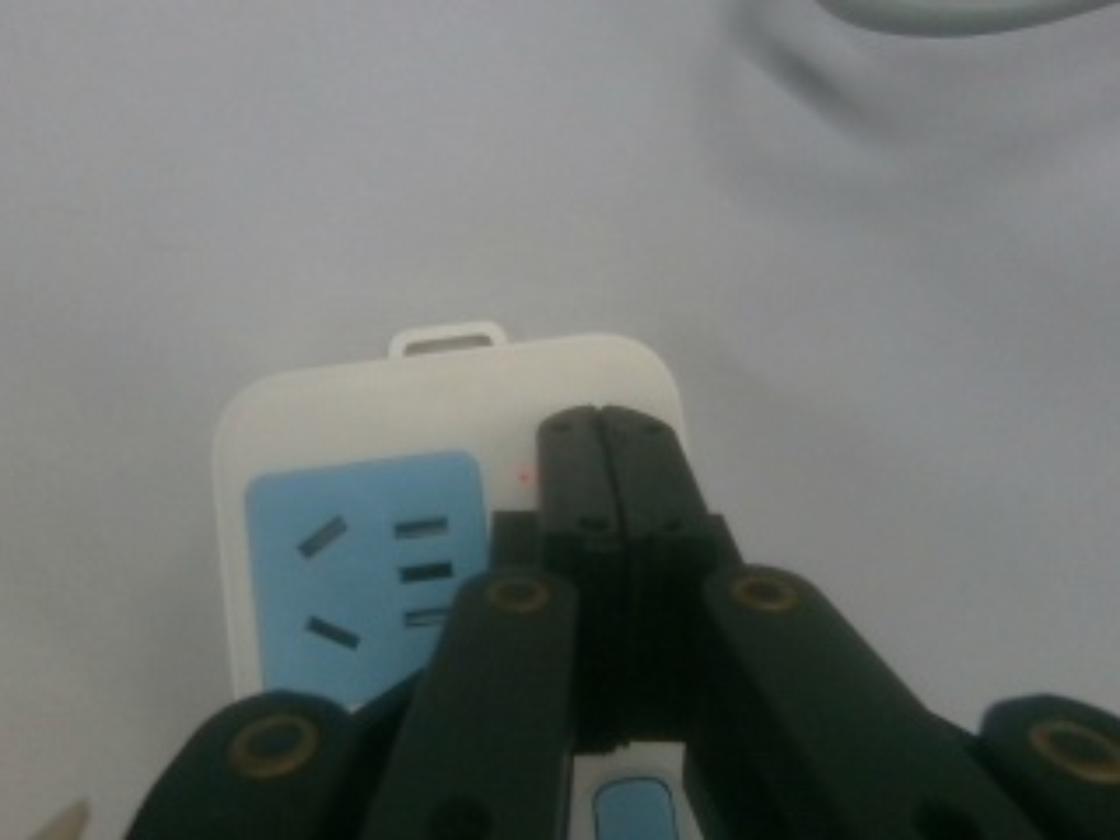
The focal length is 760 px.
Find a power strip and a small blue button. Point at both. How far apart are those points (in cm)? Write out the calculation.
Power strip: pixel (376, 453), depth ~ 11.3 cm
Small blue button: pixel (631, 799), depth ~ 10.6 cm
Offset in the image plane ~ 6.1 cm
Depth offset = 11.3 - 10.6 = 0.7 cm
Straight-line distance = sqrt(offset in the image plane**2 + depth offset**2) = sqrt(6.1**2 + 0.7**2) = 6.1 cm
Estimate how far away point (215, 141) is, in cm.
14.7
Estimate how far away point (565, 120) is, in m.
0.149
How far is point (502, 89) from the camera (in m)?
0.149
